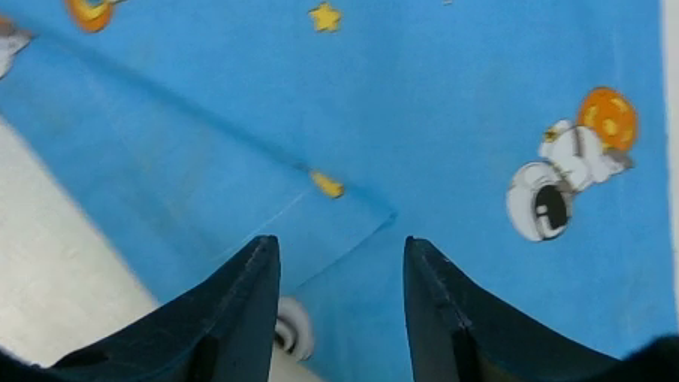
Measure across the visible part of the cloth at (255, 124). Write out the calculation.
True span ≈ 28.9 cm
Edges: (9, 124), (664, 124)
Span in pixels = 664 - 9 = 655 px
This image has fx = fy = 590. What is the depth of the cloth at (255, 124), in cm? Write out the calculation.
Distance = focal length × true span / span in pixels = 590 × 28.9 / 655 = 26.0 cm
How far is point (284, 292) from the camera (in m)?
0.24
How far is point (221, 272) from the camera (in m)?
0.12
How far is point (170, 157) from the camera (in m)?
0.23
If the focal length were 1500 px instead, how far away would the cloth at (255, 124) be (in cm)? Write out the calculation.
Distance = focal length × true span / span in pixels = 1500 × 28.9 / 655 = 66.2 cm
